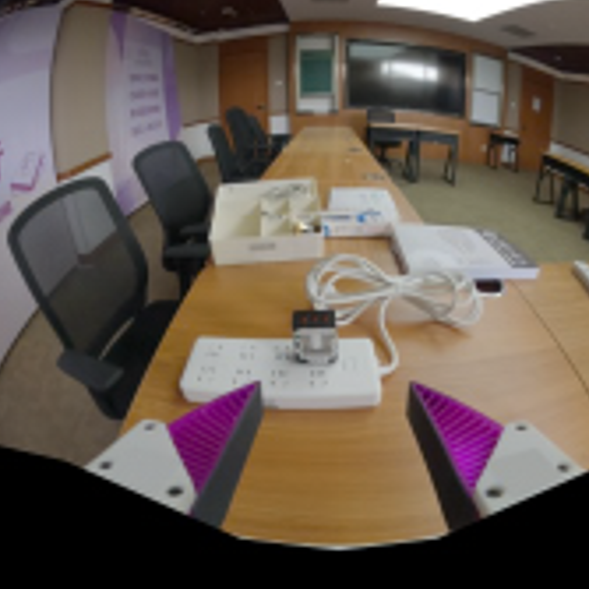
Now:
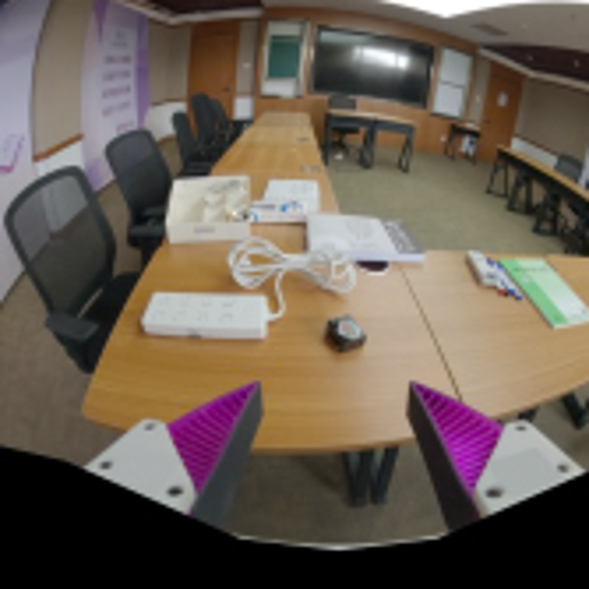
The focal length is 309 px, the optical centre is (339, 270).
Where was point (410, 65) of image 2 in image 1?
[441, 75]
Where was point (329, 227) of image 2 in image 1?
[423, 240]
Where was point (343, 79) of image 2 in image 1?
[377, 93]
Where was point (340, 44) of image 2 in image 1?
[370, 57]
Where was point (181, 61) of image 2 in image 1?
[210, 81]
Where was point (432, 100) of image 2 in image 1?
[469, 109]
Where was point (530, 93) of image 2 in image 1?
[562, 95]
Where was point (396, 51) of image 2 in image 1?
[425, 61]
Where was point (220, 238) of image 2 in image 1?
[284, 256]
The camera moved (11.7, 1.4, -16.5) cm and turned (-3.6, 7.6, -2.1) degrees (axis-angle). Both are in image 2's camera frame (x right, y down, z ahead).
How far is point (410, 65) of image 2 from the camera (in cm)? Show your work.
Match in image 1: (441, 75)
Lens distortion: too large to triangulate
Estimated depth ≈ 483.8 cm
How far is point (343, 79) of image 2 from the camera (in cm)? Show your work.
Match in image 1: (377, 93)
Lens distortion: too large to triangulate
Estimated depth ≈ 488.7 cm
